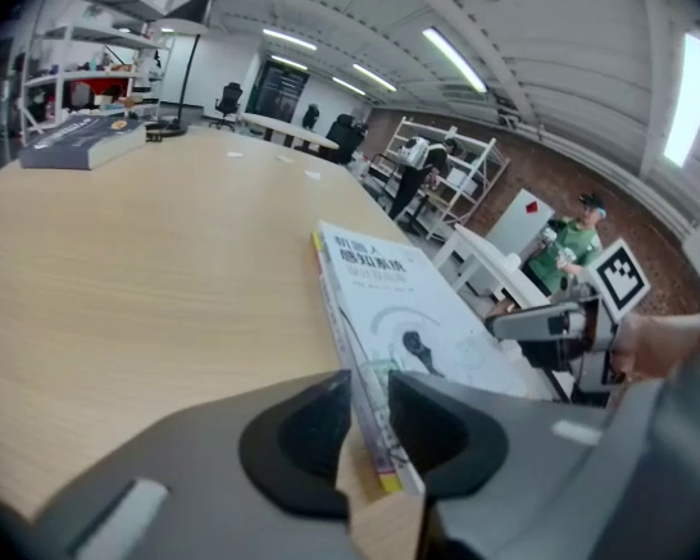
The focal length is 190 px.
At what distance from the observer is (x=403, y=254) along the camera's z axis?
0.278 m

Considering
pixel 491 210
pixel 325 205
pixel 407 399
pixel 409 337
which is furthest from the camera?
pixel 491 210

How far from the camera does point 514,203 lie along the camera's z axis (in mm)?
1891

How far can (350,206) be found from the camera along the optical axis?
0.421m

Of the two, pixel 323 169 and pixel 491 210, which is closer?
pixel 323 169

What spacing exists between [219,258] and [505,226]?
2896 millimetres

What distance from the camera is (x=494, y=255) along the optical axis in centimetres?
95.8

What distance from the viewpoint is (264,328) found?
0.140m

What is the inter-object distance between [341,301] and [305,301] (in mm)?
36

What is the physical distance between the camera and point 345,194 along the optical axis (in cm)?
48.3

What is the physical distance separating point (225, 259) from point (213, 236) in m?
0.040

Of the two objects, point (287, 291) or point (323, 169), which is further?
point (323, 169)

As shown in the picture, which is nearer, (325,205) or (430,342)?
(430,342)

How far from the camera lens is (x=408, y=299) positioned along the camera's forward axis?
200mm

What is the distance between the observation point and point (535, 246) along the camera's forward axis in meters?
1.916

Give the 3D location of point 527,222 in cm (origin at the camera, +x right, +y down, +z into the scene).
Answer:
(214.6, -71.2, 176.3)

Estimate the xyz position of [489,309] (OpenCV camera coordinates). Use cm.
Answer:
(189.2, 40.8, 225.4)

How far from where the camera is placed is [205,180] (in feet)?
0.840

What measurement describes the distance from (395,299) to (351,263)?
59mm

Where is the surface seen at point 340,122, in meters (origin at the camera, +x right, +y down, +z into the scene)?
(-0.172, -2.276, 2.342)

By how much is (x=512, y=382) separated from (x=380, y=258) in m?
0.218

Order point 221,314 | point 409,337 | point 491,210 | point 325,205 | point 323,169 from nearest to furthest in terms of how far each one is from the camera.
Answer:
point 221,314 < point 409,337 < point 325,205 < point 323,169 < point 491,210

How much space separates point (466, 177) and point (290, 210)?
10.970 ft
